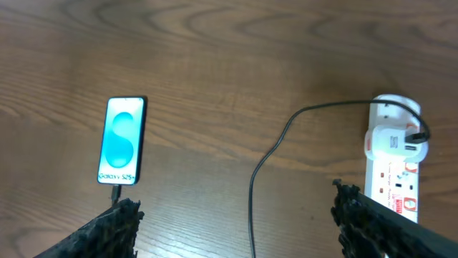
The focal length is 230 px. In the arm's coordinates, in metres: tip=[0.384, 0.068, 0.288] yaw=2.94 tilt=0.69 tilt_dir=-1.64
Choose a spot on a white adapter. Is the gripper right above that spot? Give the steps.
White adapter: pixel (395, 156)
Going straight down, the gripper lands at: (246, 194)
Offset right in the picture ≈ 0.203 m
Offset up in the picture ≈ 0.052 m
Picture right, in the arm's axes = (cos(yaw), sin(yaw)) = (cos(2.94), sin(2.94)) = (-0.980, 0.200)
Picture up, in the arm's axes = (-sin(yaw), cos(yaw)) = (-0.200, -0.980)
Move = offset right * picture right + offset up * picture up = 0.203 * (-0.980, 0.200) + 0.052 * (-0.200, -0.980) = (-0.209, -0.010) m
Target = tip + move = (0.384, 0.068) + (-0.209, -0.010) = (0.175, 0.058) m
Length of the move = sqrt((-0.209)^2 + (-0.010)^2) = 0.209 m
Lined up (within 0.02 m)? 0.209 >= 0.02, so no
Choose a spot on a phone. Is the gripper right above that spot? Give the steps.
Phone: pixel (119, 162)
Going straight down, the gripper lands at: (246, 194)
Offset right in the picture ≈ -0.219 m
Offset up in the picture ≈ 0.050 m
Picture right, in the arm's axes = (cos(yaw), sin(yaw)) = (cos(2.94), sin(2.94)) = (-0.980, 0.200)
Picture up, in the arm's axes = (-sin(yaw), cos(yaw)) = (-0.200, -0.980)
Move = offset right * picture right + offset up * picture up = -0.219 * (-0.980, 0.200) + 0.050 * (-0.200, -0.980) = (0.205, -0.093) m
Target = tip + move = (0.384, 0.068) + (0.205, -0.093) = (0.589, -0.025) m
Length of the move = sqrt(0.205^2 + (-0.093)^2) = 0.225 m
Lined up (within 0.02 m)? 0.225 >= 0.02, so no
